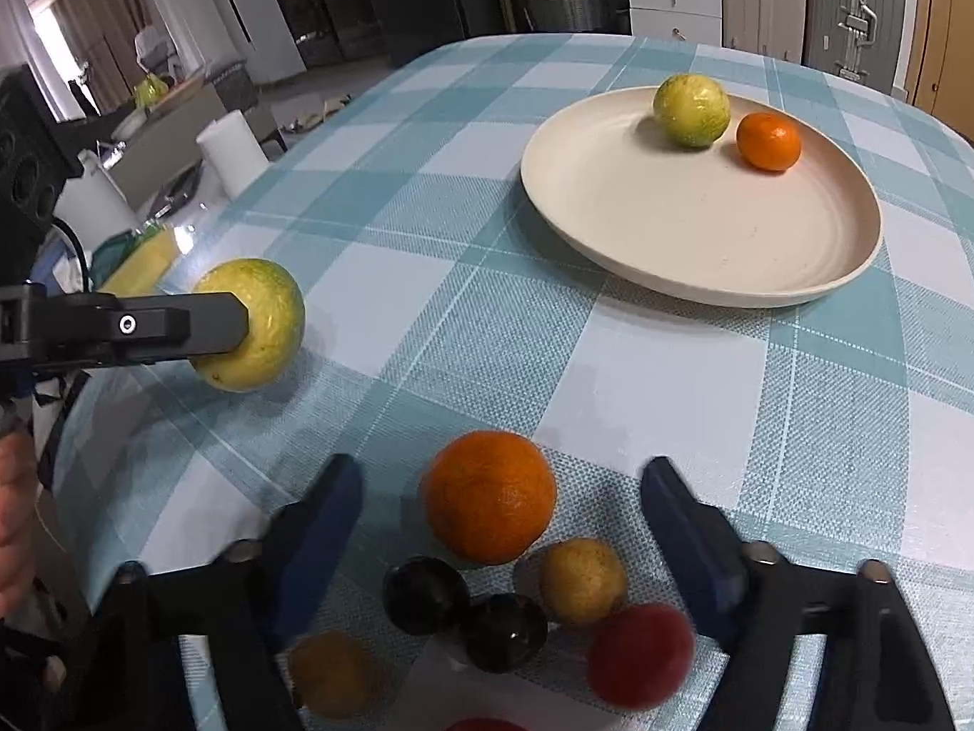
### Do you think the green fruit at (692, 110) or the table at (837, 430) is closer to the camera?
That would be the table.

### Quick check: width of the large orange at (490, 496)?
About 1.5 inches, judging by the image.

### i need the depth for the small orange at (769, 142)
The small orange at (769, 142) sits about 7.4 inches away.

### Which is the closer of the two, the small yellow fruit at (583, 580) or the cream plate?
The small yellow fruit is closer.

